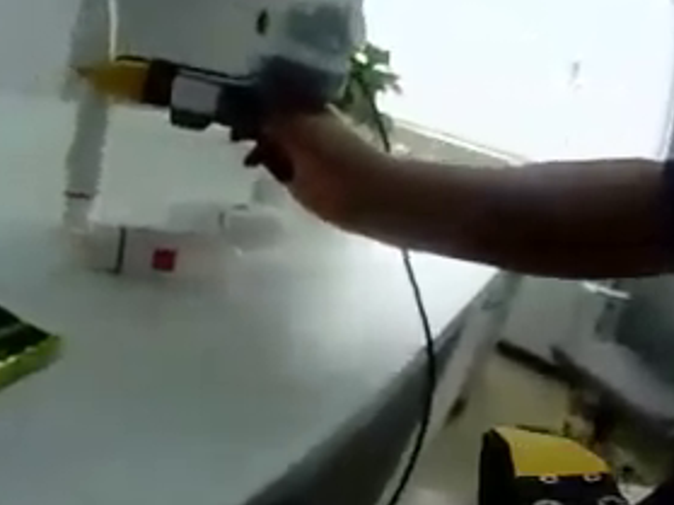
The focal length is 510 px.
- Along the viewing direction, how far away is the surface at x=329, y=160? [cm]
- I'd say 36.0 cm.
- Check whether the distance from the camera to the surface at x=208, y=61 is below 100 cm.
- No
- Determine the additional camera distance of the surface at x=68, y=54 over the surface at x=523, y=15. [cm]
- Close to 45.7 cm.
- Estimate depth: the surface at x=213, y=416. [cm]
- I'd estimate 21.8 cm.
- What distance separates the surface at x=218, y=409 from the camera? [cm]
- About 22.3 cm from the camera.
